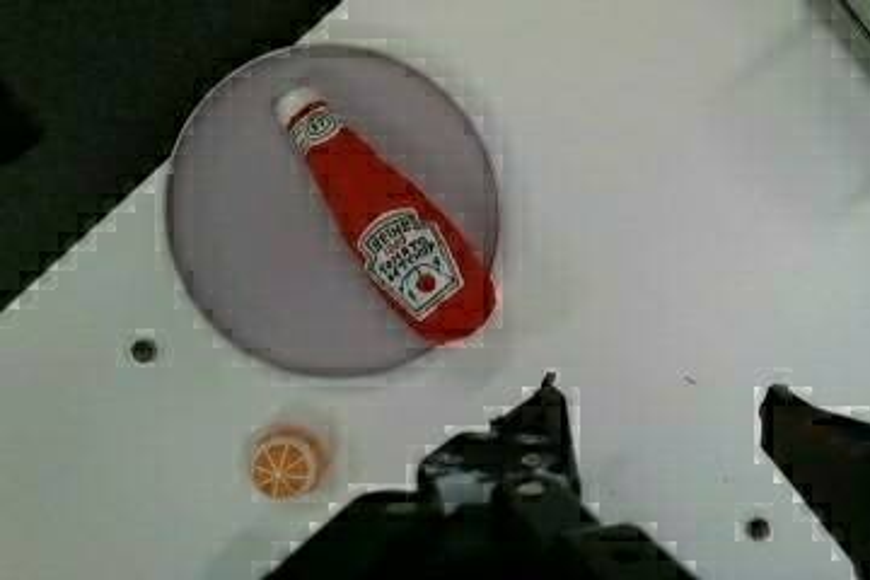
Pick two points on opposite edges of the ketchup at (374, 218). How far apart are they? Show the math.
Actual size ≈ 6.0 cm
Edge pixels: (348, 242), (412, 184)
Size in the image = sqrt((412 - 348)^2 + (242 - 184)^2) = 86 px
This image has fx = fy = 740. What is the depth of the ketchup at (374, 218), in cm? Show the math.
Distance from the camera = focal length * actual size / size in the image = 740 * 6.0 / 86 = 51.6 cm
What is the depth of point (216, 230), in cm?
54.4
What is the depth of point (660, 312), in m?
0.570
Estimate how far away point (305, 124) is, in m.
0.524
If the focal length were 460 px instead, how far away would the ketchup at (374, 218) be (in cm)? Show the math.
Distance from the camera = focal length * actual size / size in the image = 460 * 6.0 / 86 = 32.1 cm
